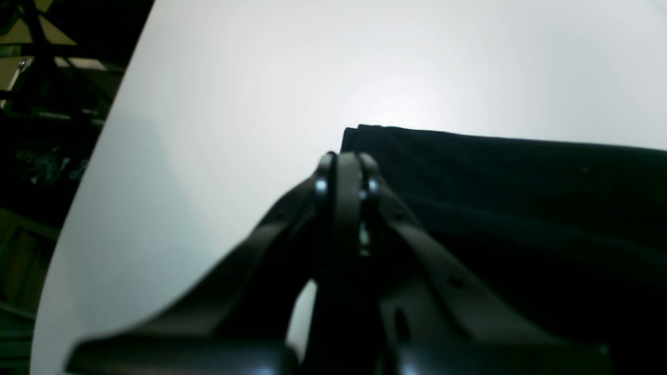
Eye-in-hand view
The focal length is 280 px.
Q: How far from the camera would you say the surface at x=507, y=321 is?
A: 2.1 inches.
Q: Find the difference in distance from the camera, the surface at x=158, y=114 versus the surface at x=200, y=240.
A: 1.9 inches.
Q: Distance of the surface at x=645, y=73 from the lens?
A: 7.8 inches.
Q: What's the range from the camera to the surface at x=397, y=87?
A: 9.0 inches.
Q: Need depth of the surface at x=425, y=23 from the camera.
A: 9.7 inches.
